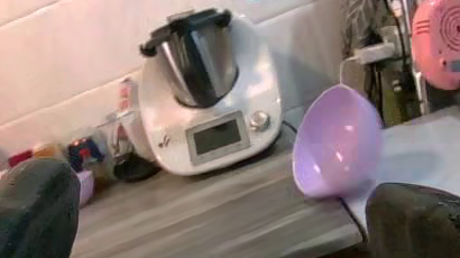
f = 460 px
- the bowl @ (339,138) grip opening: 111 millimeters
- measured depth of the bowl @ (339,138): 569 millimeters
